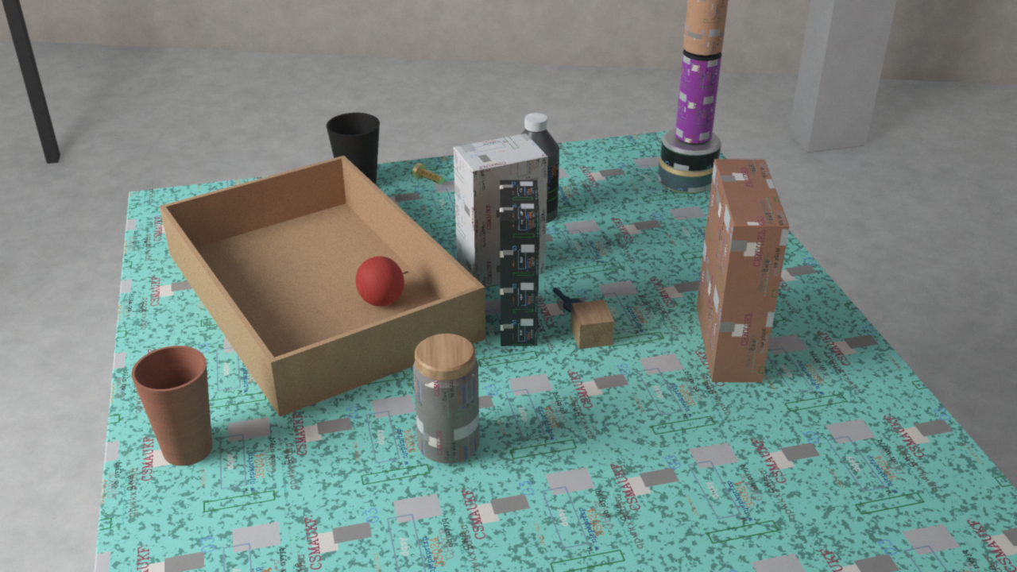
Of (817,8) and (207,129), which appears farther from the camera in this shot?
(207,129)

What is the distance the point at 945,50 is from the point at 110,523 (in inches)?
130.52

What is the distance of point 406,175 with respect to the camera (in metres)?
1.602

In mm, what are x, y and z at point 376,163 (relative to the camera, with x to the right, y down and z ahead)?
(-192, -178, 1556)

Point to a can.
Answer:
(697,98)

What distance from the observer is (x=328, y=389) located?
1178 mm

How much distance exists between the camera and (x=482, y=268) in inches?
52.90

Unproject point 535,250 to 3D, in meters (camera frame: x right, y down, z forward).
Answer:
(0.029, -0.039, 1.185)

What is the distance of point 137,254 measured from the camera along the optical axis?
4.674 ft

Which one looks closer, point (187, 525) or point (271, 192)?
point (187, 525)

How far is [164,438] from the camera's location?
1.072m

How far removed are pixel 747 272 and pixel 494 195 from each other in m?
0.329

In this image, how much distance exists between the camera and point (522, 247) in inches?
46.57

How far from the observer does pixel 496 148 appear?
130.7 centimetres

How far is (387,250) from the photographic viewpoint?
1.427 metres

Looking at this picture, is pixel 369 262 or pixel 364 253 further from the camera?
pixel 364 253

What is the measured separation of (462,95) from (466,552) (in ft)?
8.877

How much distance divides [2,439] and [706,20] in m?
1.648

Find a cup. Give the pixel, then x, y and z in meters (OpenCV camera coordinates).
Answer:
(356, 141), at (-0.213, -0.203, 1.505)
